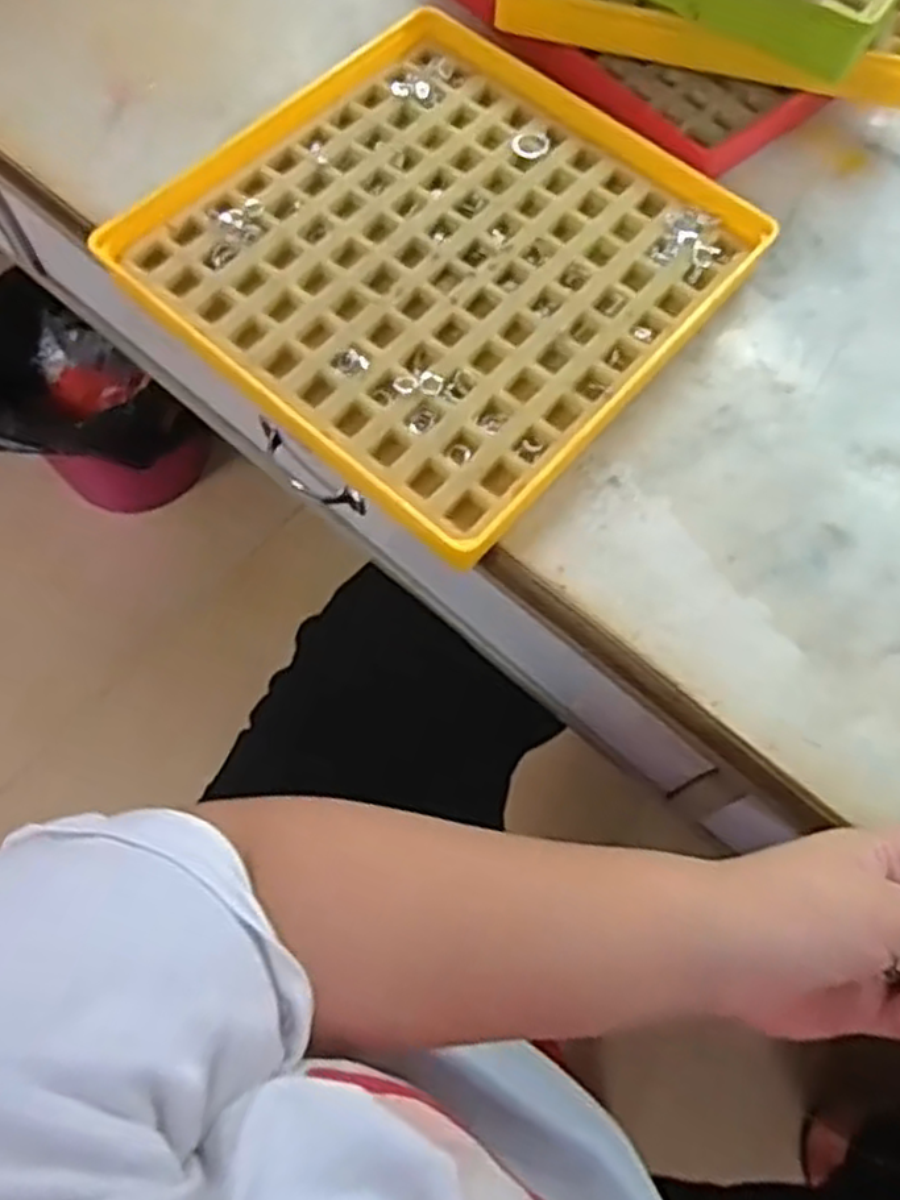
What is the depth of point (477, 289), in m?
0.50
